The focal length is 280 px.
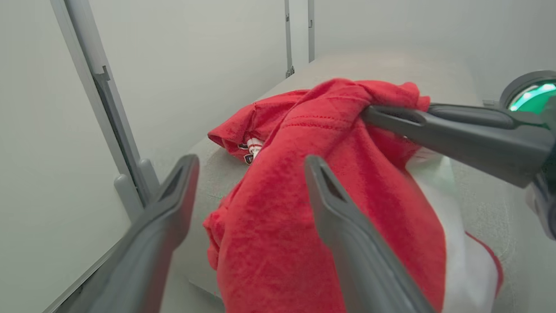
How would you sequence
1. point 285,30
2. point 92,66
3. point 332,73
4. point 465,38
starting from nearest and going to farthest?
1. point 92,66
2. point 332,73
3. point 465,38
4. point 285,30

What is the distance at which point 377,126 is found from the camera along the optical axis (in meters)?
0.151

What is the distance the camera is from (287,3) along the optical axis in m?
1.328

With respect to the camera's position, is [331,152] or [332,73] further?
[332,73]

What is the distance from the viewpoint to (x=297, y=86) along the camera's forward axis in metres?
0.776

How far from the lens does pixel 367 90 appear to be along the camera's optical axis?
149 millimetres

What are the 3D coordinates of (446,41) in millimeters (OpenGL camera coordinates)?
(692, 470, -1128)

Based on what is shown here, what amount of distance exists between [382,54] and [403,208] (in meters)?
1.010

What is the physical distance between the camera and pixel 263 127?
0.403m

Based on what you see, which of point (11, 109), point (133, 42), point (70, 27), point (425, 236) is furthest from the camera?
point (133, 42)

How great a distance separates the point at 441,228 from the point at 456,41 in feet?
4.174

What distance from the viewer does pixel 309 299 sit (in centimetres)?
14.0

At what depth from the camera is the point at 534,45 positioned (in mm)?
1025

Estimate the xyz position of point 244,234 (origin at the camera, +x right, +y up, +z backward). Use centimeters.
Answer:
(-1.7, -3.8, -13.6)

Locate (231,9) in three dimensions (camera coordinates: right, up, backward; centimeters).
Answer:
(-16.9, 54.0, -97.2)

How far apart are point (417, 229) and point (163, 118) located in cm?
76.4

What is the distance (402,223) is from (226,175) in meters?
0.342

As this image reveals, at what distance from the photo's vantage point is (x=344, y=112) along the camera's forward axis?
0.146 metres

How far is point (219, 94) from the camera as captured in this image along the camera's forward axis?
3.258 feet

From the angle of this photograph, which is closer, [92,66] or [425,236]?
[425,236]

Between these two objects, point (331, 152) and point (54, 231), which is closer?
point (331, 152)

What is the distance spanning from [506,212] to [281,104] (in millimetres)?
315

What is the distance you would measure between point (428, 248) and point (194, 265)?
0.449 metres
